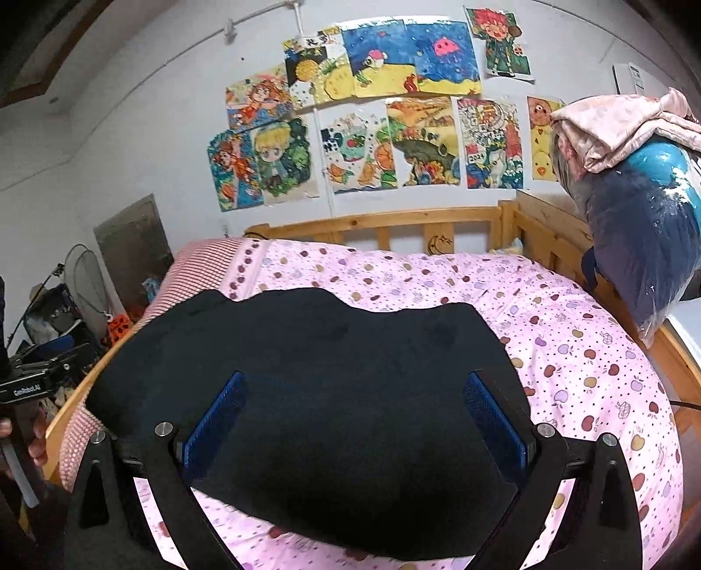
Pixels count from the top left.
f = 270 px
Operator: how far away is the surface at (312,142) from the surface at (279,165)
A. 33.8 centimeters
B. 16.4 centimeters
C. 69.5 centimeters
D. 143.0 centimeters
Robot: B
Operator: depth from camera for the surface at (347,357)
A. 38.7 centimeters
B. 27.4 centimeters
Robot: B
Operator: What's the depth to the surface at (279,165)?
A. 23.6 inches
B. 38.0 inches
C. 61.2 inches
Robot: B
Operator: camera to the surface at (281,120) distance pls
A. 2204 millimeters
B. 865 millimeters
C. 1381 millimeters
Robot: B
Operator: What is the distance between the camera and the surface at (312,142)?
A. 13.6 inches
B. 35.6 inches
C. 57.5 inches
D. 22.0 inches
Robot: B
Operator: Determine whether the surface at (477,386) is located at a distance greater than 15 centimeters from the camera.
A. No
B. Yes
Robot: A
